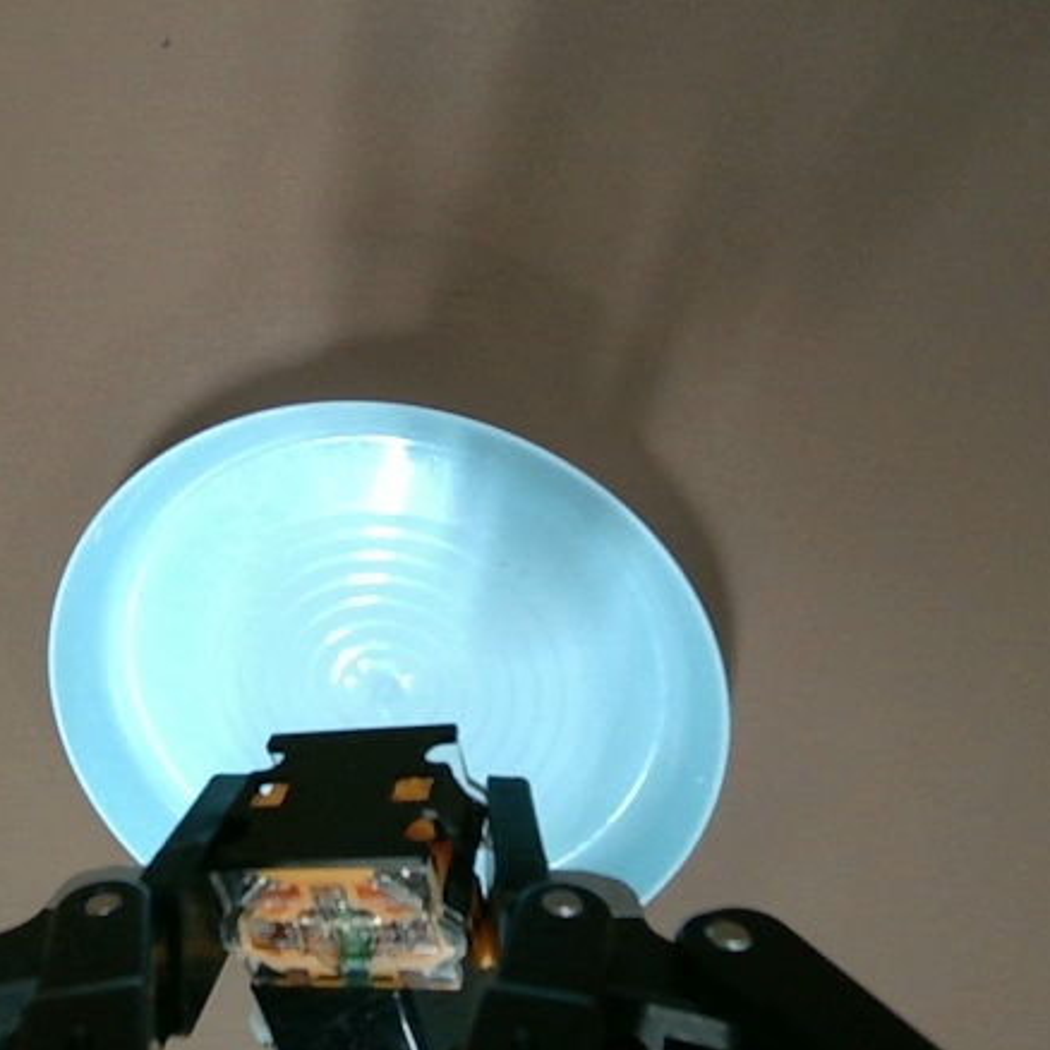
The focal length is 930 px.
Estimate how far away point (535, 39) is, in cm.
20.0
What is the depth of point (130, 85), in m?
0.21
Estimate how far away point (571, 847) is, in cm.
27.4
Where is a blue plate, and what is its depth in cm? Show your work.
Pixel: (348, 562)
Endpoints: (54, 614), (721, 668)
Apparent size = sqrt((721 - 54)^2 + (668 - 614)^2) = 669 px
Actual size ≈ 17.7 cm
Distance from the camera = focal length * actual size / apparent size = 930 * 17.7 / 669 = 24.6 cm
